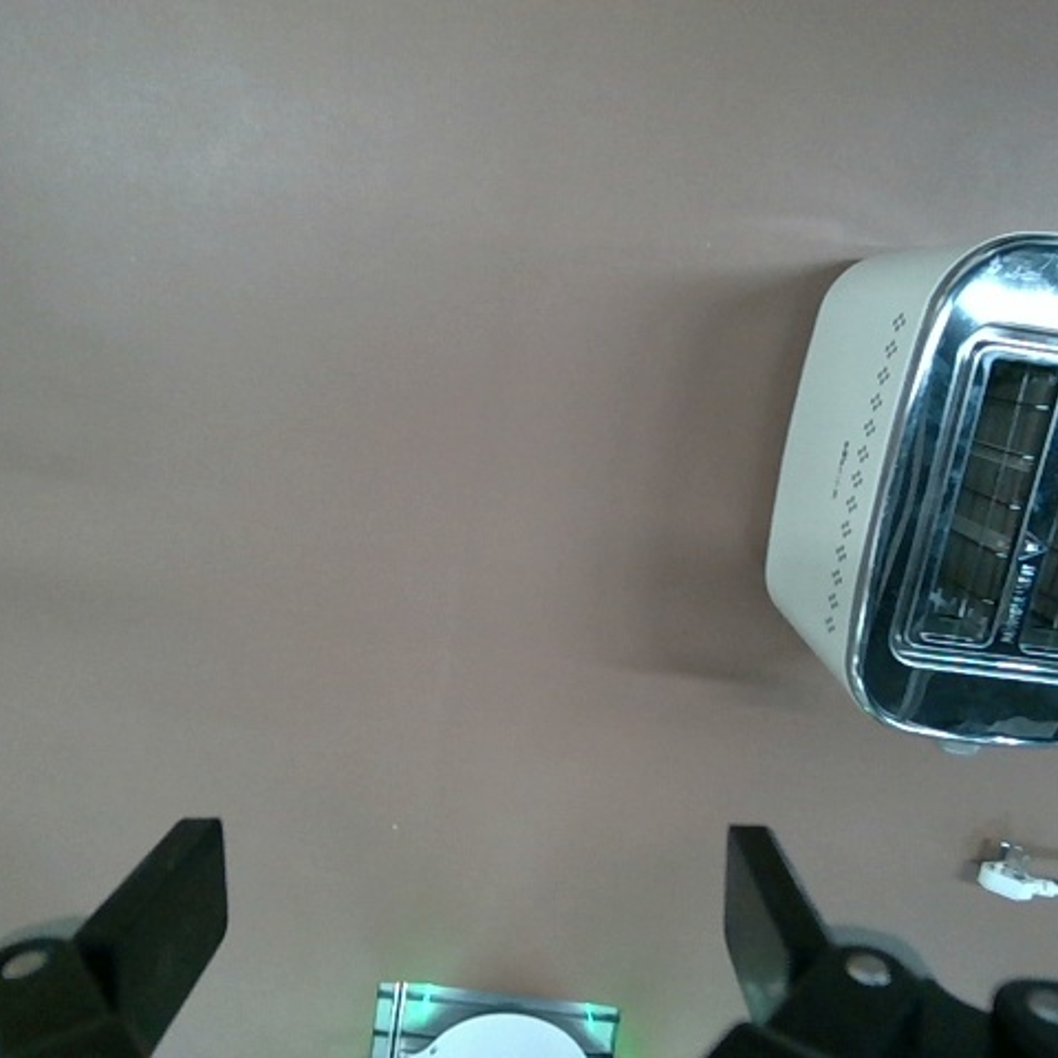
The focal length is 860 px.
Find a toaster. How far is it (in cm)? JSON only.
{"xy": [1010, 406], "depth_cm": 42.6}
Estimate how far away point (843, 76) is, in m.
0.520
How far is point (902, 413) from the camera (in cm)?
39.7
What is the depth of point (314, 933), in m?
0.663
